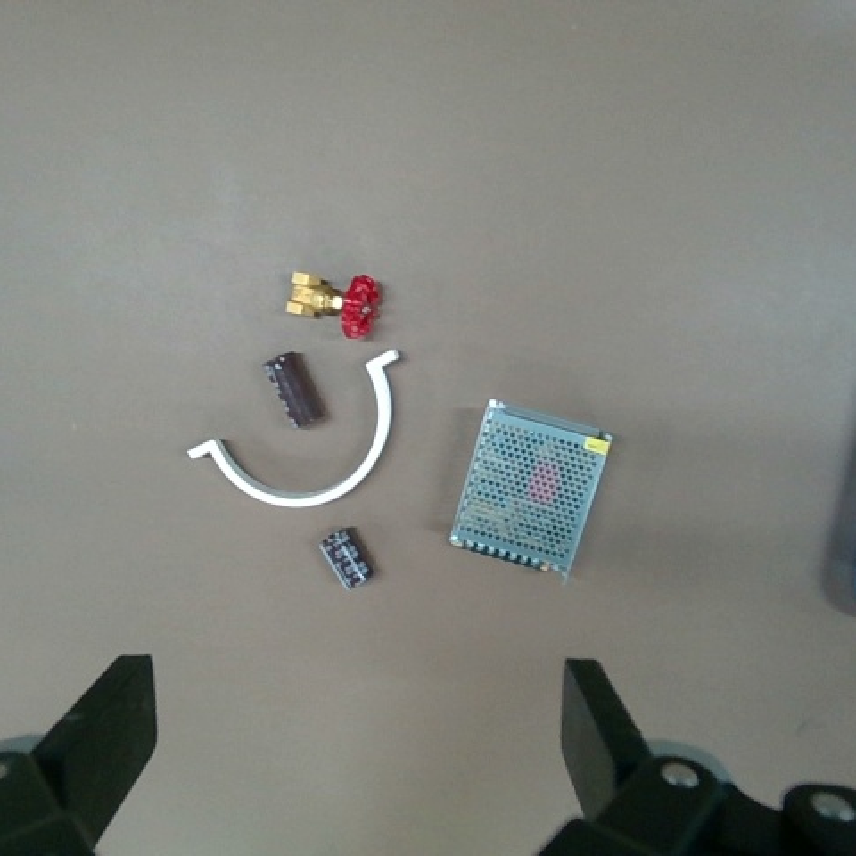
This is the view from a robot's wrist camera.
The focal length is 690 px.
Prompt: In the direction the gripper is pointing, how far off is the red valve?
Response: Still 39.7 cm.

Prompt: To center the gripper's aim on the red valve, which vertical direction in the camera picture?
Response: Up.

